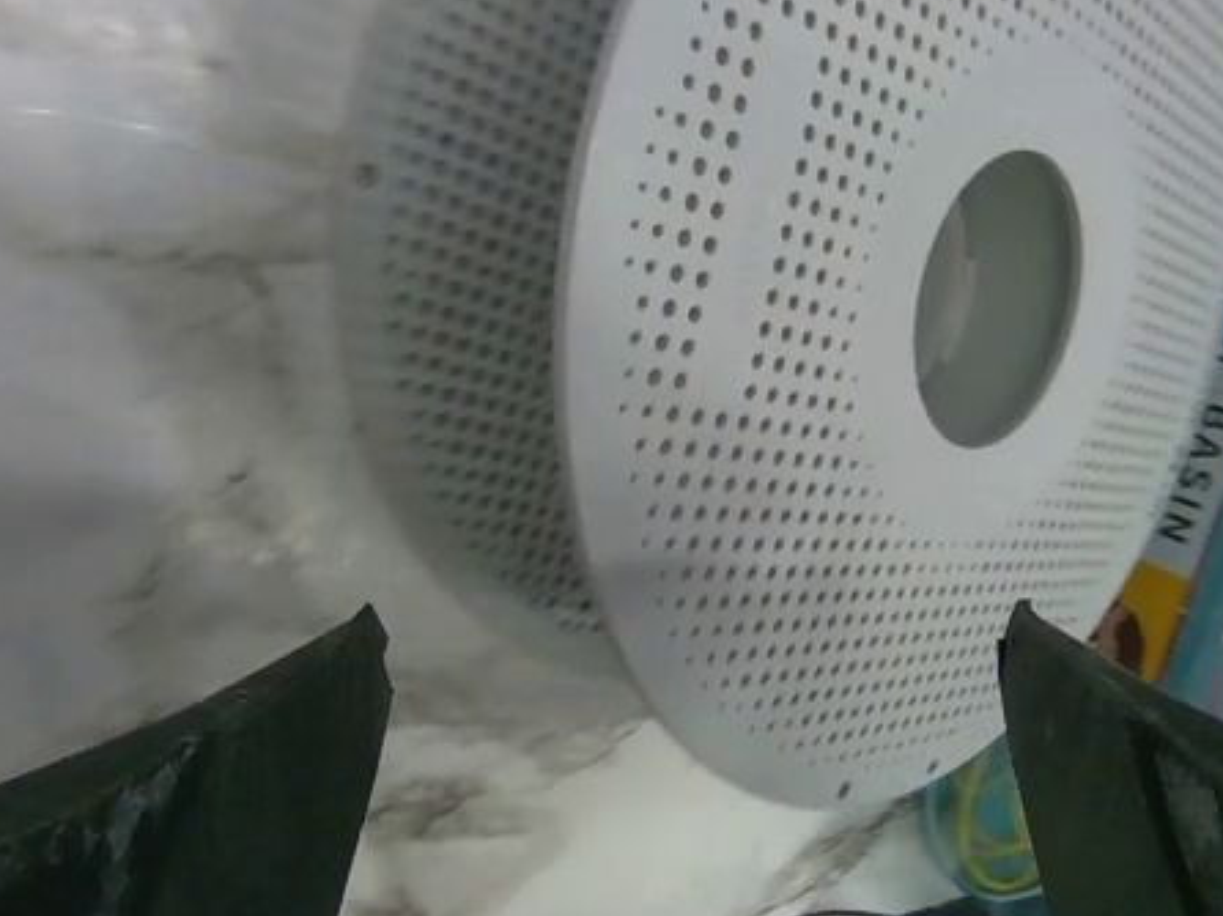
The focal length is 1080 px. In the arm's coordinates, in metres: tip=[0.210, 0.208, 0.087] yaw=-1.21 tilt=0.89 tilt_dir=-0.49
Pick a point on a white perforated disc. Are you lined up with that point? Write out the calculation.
White perforated disc: at (867, 26)
Going straight down, the gripper lands at: (648, 631)
Gap right in the image ≈ 0.042 m
Gap up in the image ≈ 0.083 m
Image right, in the arm's axes = (cos(yaw), sin(yaw)) = (cos(-1.21), sin(-1.21)) = (0.353, -0.936)
Image up, in the arm's axes = (-sin(yaw), cos(yaw)) = (0.936, 0.353)
Move = gap right × image right + gap up × image up = 0.042 × (0.353, -0.936) + 0.083 × (0.936, 0.353) = (0.093, -0.010) m
Goal = tip + move = (0.210, 0.208) + (0.093, -0.010) = (0.303, 0.198) m
Distance to move = √(0.093² + (-0.010)²) = 0.094 m
Lined up (within 0.02 m)? 0.094 ≥ 0.02, so no
